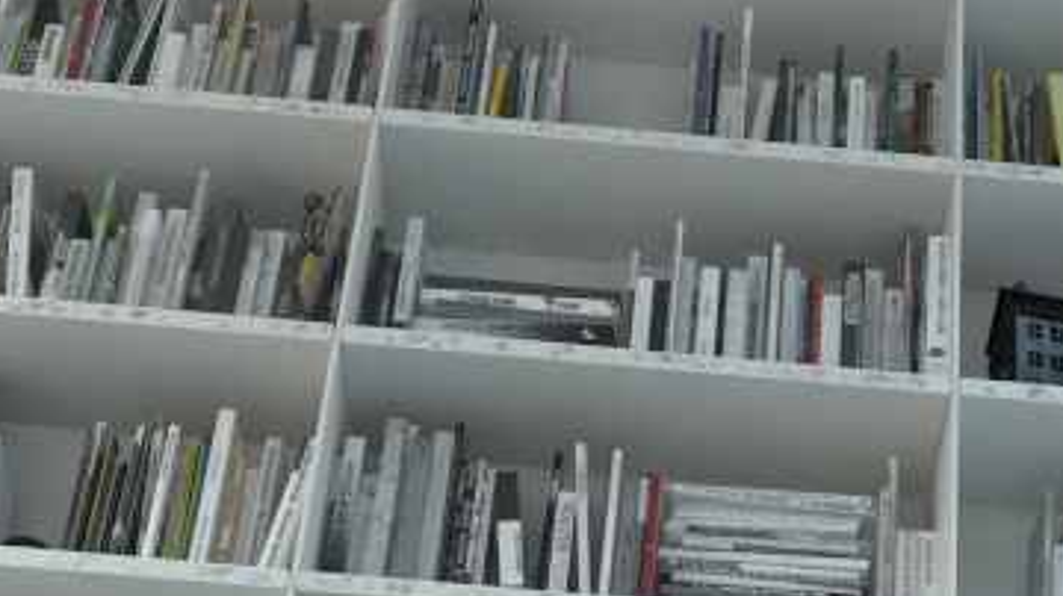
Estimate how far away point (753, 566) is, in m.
3.583
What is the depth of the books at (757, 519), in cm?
362.8
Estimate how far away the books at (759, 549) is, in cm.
360.5
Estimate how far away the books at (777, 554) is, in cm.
361.5
